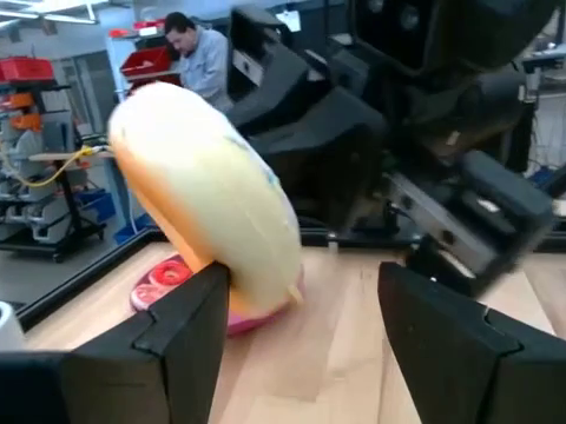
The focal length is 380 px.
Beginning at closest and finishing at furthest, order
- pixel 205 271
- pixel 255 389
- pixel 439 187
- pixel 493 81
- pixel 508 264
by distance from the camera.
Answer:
pixel 205 271
pixel 508 264
pixel 439 187
pixel 493 81
pixel 255 389

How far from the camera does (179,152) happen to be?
0.100 meters

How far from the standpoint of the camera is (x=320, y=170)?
0.165 meters

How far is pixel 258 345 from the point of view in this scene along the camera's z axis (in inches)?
14.00

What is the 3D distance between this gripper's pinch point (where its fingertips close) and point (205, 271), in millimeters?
30

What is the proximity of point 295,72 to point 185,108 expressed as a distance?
0.242 feet

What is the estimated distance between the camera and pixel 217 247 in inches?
4.09

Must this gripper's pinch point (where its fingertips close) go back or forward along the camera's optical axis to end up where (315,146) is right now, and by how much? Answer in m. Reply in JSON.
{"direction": "forward", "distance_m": 0.037}

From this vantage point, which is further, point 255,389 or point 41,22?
point 41,22

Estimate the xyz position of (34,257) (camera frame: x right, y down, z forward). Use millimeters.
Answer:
(-1819, 333, 2723)

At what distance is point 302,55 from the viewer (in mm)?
184

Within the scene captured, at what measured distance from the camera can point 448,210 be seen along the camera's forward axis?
143 mm

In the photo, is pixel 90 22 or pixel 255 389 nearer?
pixel 255 389

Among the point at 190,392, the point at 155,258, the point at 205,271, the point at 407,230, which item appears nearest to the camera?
the point at 190,392

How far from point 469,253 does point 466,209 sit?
17 millimetres

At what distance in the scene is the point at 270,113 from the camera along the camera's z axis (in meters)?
0.162

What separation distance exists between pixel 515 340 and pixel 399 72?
0.133 m

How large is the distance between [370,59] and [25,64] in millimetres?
2847

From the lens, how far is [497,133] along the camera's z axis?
0.751ft

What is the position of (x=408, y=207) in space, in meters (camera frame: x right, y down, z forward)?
(0.050, -0.002, 0.154)

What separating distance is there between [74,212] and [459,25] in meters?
3.060

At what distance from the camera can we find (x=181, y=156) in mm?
100

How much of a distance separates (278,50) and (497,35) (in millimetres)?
89

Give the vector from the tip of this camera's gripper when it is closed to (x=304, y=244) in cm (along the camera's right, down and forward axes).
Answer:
(2.4, 2.6, 43.7)

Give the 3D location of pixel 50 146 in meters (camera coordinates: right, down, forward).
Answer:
(-1.463, -0.411, 2.345)

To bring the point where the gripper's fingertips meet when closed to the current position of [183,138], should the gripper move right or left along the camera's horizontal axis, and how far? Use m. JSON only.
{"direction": "left", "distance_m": 0.034}

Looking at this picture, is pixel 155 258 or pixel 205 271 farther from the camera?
pixel 155 258
